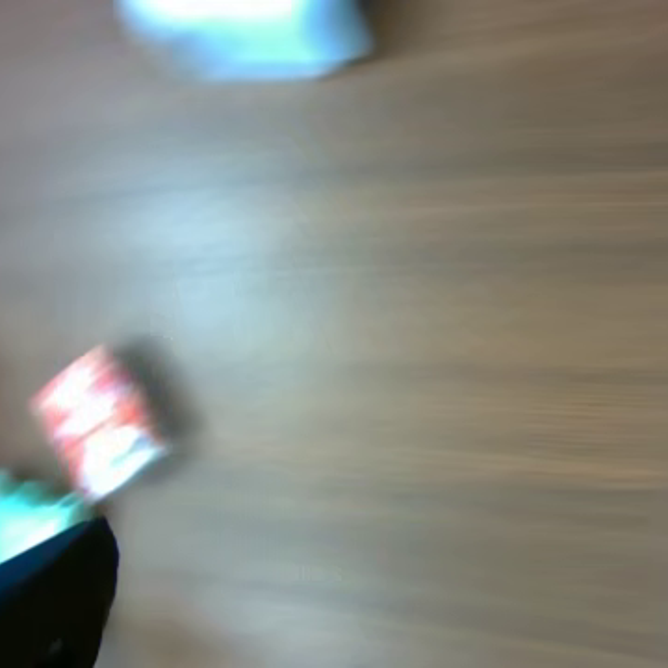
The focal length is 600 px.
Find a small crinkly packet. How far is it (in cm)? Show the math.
Location: (89, 405)
Endpoints: (63, 371), (133, 476)
Apparent span = sqrt((133 - 63)^2 + (476 - 371)^2) = 126 px
Physical span: about 7.3 cm
Depth = focal length * physical span / apparent span = 600 * 7.3 / 126 = 34.8 cm
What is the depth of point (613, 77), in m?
0.28
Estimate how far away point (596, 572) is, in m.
0.30
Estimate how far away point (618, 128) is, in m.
0.28
